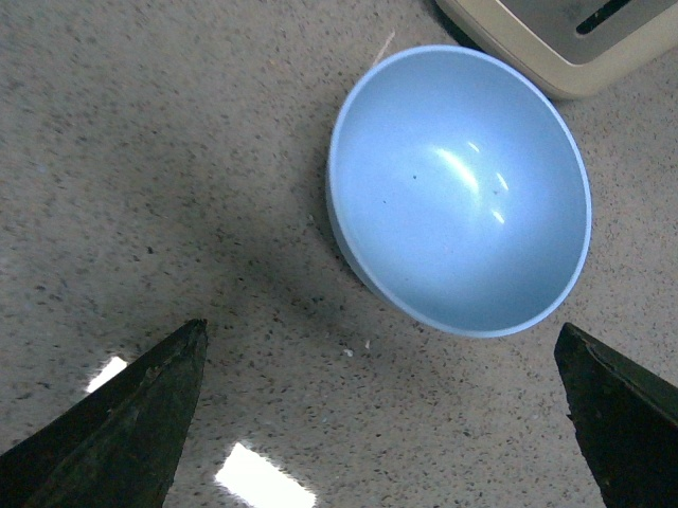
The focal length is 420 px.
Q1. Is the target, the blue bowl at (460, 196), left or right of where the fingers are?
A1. right

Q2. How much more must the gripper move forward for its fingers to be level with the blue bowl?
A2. 15.0 centimetres

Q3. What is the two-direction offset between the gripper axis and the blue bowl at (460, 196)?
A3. 6.0 centimetres to the right / 2.3 centimetres down

